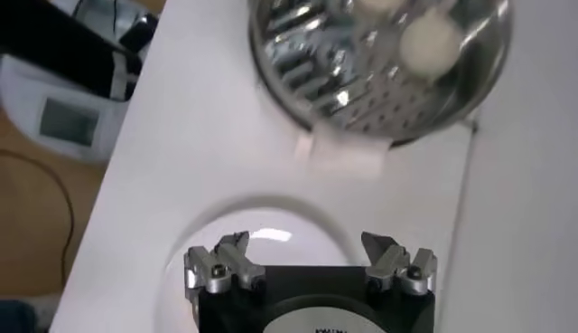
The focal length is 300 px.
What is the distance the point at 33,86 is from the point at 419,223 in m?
1.194

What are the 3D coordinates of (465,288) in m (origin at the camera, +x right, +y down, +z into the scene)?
(0.285, 0.198, 0.483)

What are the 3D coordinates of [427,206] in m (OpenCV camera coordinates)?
(0.240, 0.069, 0.522)

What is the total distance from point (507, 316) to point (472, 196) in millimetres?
199

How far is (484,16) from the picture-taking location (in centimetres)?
33.8

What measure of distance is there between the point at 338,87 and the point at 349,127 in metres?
0.053

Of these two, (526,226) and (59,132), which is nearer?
(526,226)

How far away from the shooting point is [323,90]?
371 mm

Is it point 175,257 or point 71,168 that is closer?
point 175,257

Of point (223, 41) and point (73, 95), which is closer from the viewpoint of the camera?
point (223, 41)

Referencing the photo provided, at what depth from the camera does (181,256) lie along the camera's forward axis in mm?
448

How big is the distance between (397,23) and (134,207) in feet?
1.554

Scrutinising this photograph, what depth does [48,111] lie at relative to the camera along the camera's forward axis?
0.946m

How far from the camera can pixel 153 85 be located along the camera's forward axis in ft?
1.617

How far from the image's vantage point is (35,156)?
1.179 metres

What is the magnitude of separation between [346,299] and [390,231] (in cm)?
40.2

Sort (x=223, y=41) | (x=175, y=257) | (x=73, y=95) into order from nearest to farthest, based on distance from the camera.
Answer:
1. (x=175, y=257)
2. (x=223, y=41)
3. (x=73, y=95)

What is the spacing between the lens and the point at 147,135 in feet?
1.586

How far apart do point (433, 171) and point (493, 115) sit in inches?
5.84

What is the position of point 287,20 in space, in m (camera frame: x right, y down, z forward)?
(-0.006, -0.186, 0.373)

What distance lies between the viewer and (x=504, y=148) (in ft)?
1.639

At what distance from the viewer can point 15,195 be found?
3.825ft

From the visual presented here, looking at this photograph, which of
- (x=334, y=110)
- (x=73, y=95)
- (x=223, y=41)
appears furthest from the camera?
(x=73, y=95)
